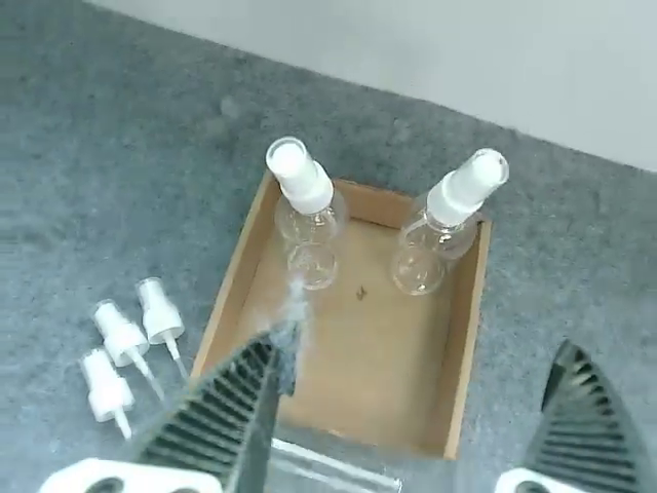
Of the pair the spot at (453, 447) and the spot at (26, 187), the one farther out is the spot at (26, 187).
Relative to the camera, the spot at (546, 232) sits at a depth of 345 mm.
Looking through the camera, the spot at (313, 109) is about 381 mm away.
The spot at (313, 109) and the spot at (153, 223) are 155 mm apart.
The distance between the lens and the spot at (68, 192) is 347 mm.
